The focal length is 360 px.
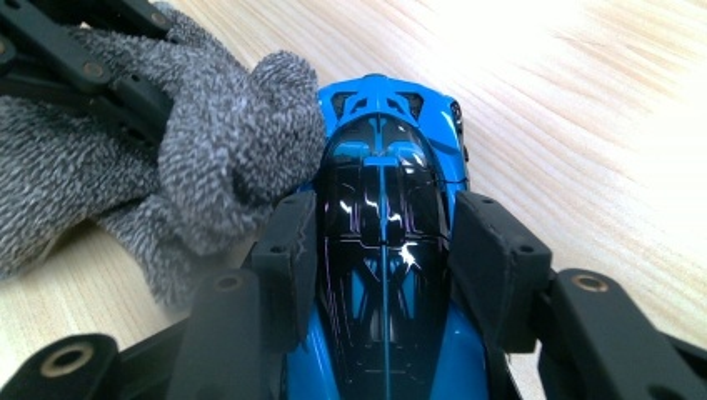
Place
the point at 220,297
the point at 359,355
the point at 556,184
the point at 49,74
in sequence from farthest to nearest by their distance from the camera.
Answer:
the point at 556,184
the point at 49,74
the point at 359,355
the point at 220,297

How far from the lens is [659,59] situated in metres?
0.189

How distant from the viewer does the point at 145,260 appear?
0.121m

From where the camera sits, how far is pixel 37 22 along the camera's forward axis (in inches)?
3.95

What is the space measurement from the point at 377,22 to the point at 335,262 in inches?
6.67

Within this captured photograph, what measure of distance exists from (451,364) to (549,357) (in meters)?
0.022

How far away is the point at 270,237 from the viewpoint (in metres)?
0.074

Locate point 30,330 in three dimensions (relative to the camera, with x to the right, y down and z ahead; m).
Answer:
(-0.117, 0.048, 0.130)

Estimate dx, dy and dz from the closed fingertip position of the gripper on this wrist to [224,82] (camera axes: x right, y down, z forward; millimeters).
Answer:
(-50, -44, 3)

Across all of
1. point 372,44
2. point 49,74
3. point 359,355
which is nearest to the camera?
point 359,355

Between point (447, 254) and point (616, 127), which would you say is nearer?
point (447, 254)

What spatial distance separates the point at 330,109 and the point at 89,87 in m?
0.078

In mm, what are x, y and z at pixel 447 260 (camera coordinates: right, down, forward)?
(24, 16, 93)

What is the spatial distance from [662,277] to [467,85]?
0.377 feet

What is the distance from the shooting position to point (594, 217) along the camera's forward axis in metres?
0.146

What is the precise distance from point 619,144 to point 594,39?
0.239 feet

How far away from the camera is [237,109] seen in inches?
4.27

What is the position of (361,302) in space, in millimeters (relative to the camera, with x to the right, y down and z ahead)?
(2, 24, 85)

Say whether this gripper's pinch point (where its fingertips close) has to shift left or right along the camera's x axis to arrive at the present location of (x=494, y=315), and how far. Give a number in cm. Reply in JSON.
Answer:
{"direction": "right", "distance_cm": 2.0}

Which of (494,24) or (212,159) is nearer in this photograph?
(212,159)

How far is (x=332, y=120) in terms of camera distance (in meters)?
0.136

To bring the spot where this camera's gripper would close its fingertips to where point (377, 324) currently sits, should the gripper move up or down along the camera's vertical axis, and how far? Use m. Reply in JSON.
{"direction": "down", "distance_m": 0.022}

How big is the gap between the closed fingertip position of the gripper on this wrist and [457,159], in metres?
0.033

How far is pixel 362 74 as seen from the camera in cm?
18.9

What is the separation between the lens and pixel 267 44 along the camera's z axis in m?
0.204

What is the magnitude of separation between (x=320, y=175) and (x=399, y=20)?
0.470ft
